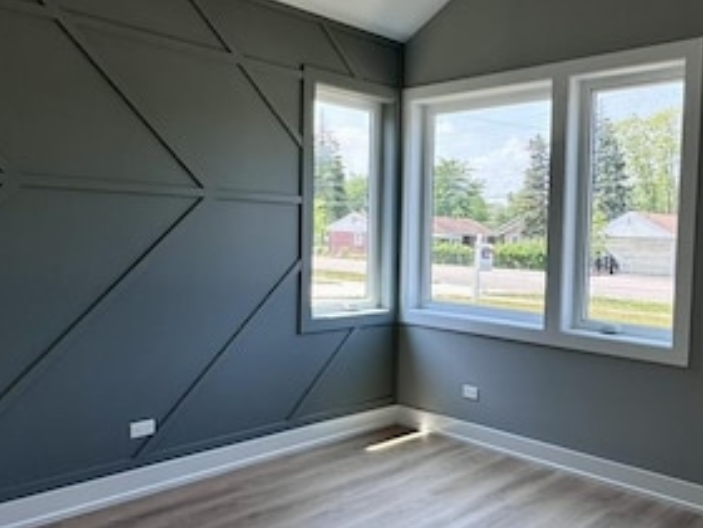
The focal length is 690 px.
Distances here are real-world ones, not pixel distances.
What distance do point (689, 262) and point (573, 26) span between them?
1.57 m

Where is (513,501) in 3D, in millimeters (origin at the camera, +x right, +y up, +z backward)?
(888, -1281, -3583)

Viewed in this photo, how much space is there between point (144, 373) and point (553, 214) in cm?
247

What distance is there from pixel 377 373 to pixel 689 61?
2.91 meters

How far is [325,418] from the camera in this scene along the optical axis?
184 inches

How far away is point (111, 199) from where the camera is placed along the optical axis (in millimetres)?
3714

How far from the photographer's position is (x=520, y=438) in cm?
422

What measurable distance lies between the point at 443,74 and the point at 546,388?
221 centimetres

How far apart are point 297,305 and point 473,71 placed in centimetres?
190

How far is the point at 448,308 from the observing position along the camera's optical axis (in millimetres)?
4886

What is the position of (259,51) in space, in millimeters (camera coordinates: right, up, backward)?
(-495, 1243, -4217)

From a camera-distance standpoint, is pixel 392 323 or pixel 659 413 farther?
pixel 392 323

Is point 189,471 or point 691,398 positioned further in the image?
point 189,471

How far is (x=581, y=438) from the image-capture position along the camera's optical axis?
154 inches

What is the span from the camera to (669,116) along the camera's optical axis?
11.7 ft

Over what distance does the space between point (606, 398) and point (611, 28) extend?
211 centimetres

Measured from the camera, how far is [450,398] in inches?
185

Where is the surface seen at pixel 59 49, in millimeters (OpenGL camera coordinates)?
(-1322, 1002, -3531)

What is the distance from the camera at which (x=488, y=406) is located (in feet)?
14.6

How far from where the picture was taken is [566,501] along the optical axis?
3.56m

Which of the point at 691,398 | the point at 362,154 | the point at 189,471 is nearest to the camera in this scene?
the point at 691,398

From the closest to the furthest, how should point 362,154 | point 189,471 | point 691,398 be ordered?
1. point 691,398
2. point 189,471
3. point 362,154
